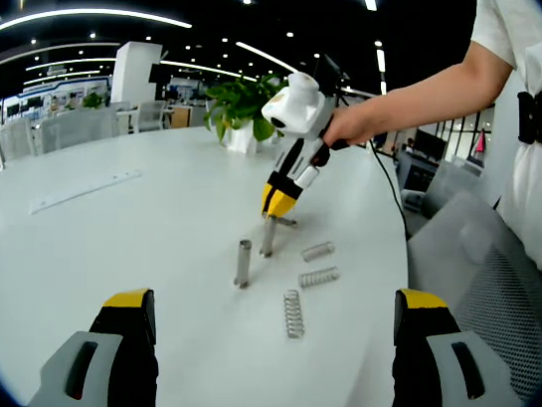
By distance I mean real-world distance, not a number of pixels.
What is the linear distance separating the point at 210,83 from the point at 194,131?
592.8 cm

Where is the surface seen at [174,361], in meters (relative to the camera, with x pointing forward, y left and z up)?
(0.123, 0.079, -0.130)

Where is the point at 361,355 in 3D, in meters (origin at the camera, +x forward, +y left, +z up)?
(0.150, -0.088, -0.147)

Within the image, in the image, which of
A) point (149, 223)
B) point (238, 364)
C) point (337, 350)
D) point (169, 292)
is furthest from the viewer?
point (149, 223)

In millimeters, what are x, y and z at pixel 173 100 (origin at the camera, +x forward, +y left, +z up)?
(5211, 2873, 3059)

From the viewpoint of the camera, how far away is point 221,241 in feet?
0.923

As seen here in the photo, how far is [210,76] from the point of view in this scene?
5595mm

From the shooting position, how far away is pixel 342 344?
0.533 feet

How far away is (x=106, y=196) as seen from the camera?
0.322 metres

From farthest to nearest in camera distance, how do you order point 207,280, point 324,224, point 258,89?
point 258,89 → point 324,224 → point 207,280

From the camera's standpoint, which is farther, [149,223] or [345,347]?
[149,223]

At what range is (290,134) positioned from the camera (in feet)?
0.956

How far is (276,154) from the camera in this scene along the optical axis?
0.808m

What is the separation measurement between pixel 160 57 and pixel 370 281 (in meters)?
6.874

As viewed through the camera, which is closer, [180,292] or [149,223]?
[180,292]

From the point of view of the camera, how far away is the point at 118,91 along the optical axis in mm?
3899

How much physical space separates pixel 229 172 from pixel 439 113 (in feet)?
1.571

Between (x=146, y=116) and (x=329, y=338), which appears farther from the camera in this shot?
(x=146, y=116)

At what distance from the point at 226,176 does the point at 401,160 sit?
3.149 m

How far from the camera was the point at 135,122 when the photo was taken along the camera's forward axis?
2366 millimetres

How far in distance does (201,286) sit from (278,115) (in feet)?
0.720

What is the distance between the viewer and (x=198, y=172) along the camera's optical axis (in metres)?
0.502

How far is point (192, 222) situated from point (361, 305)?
0.868ft
